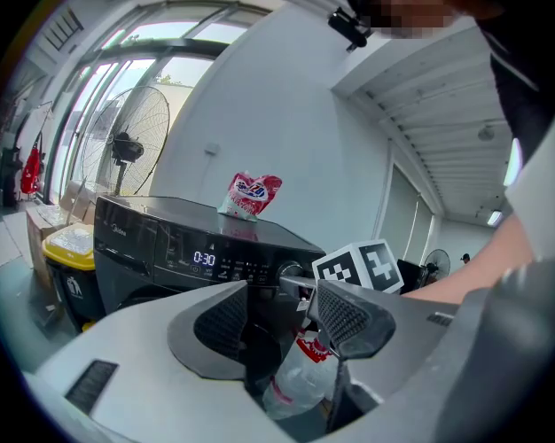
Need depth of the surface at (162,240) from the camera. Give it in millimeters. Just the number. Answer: 205
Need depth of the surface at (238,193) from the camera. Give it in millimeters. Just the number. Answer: 514
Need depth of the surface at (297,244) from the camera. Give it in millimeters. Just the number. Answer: 353
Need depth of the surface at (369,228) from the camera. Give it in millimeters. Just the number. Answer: 1466
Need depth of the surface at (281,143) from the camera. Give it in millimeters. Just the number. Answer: 995
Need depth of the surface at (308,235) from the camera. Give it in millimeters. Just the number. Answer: 1185
